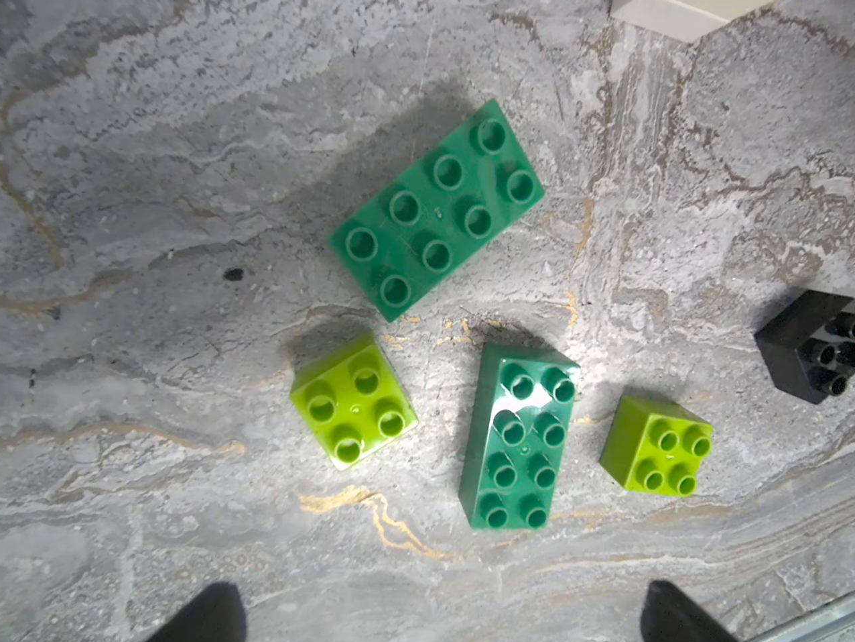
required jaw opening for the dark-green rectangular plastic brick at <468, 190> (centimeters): 3
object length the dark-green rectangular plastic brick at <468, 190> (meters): 0.06
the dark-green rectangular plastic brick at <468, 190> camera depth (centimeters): 13
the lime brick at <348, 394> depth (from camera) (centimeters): 14
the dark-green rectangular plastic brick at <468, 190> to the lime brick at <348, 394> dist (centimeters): 7
